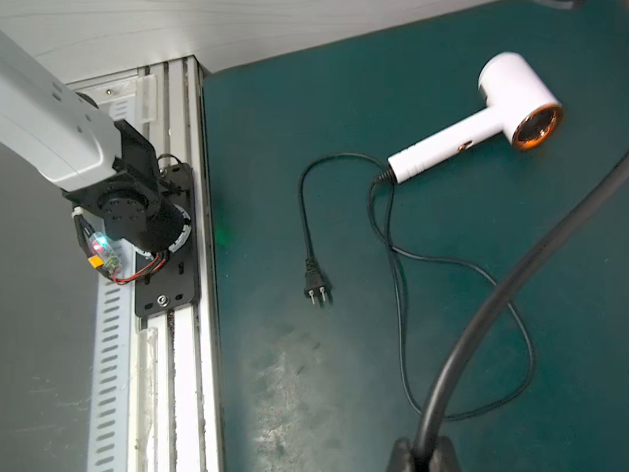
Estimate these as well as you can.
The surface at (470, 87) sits 0.580 m from the camera.
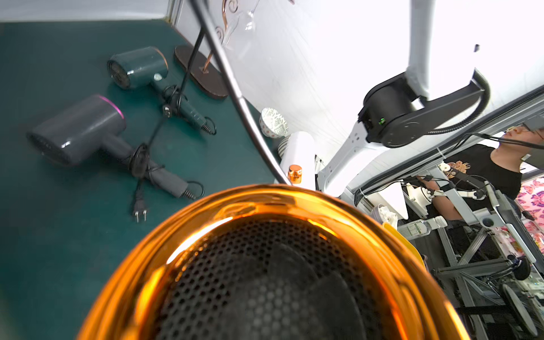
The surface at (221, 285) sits 0.066 m from the camera.
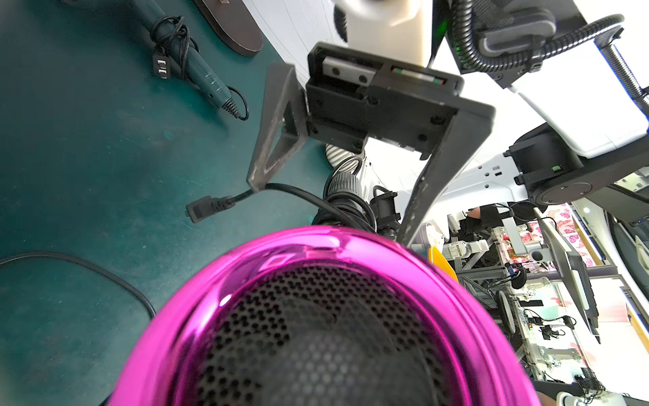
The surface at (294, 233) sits 0.090 m from the camera.
